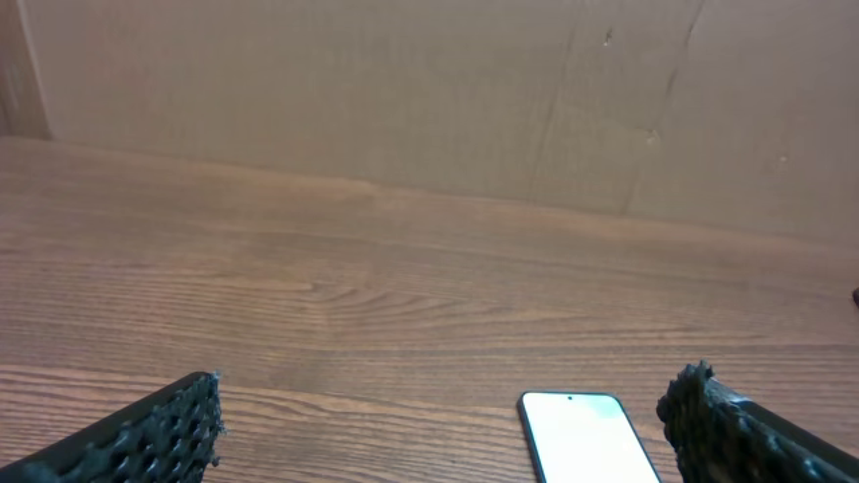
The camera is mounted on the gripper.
Tell me the horizontal and vertical moves to align the end effector with the phone. (in inches)
Answer: right by 4.0 inches / down by 6.8 inches
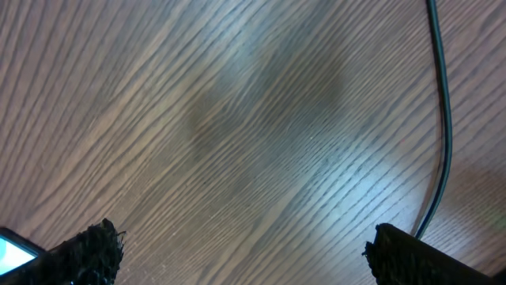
Tell me the horizontal and vertical moves to align the end effector with the phone. (in inches)
Answer: left by 9.0 inches / down by 5.1 inches
